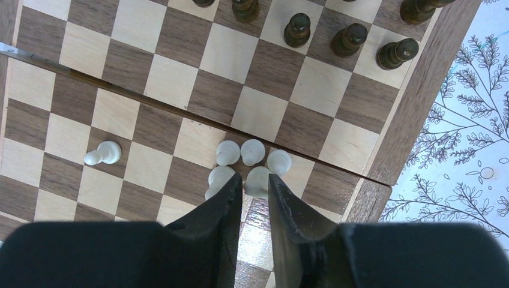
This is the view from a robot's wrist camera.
Q: From this vantage point, how far off is the white pawn @ x=107, y=155? Measure in centimeters. Number only.
A: 17.2
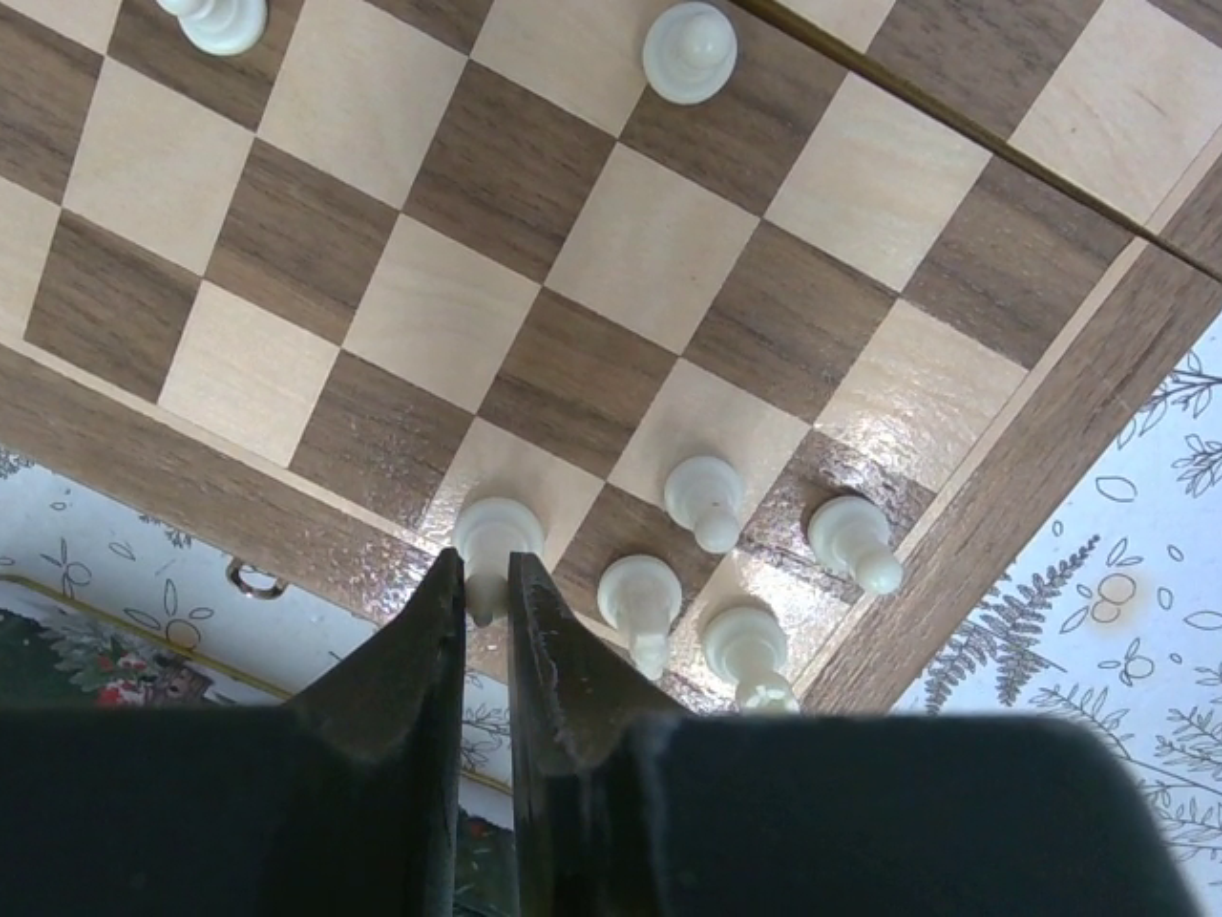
Q: From this vantage point, how far off is the white pawn @ x=848, y=526? Measure in centimeters. Number only.
A: 16.5
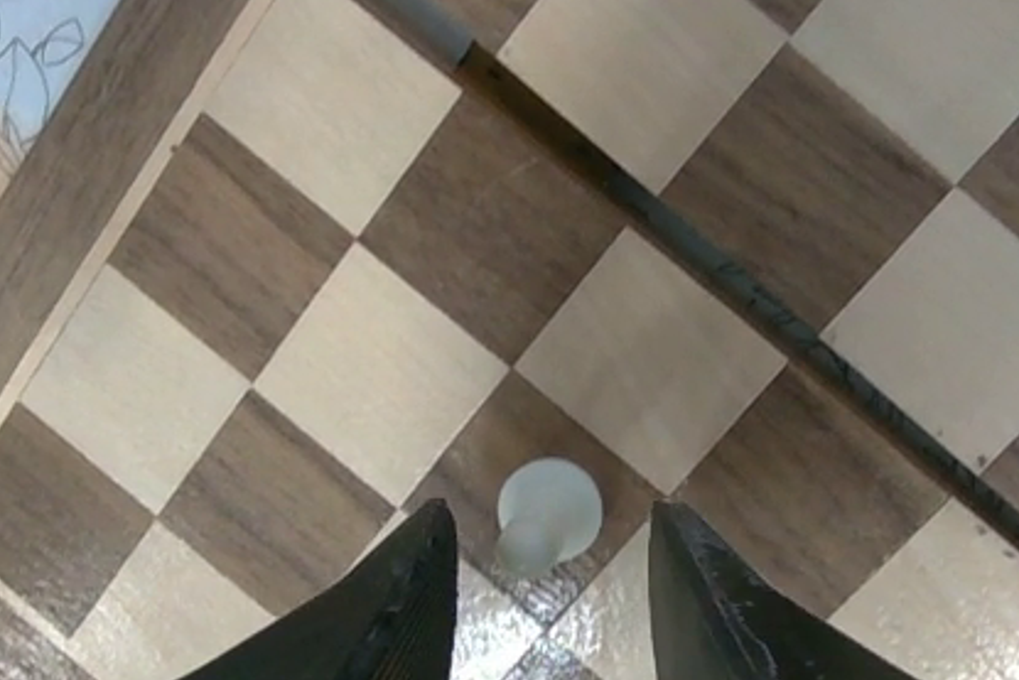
Q: From this vantage point, how far off is the square wooden chessboard @ x=300, y=308? Measure in centimeters. Number only.
A: 16.5
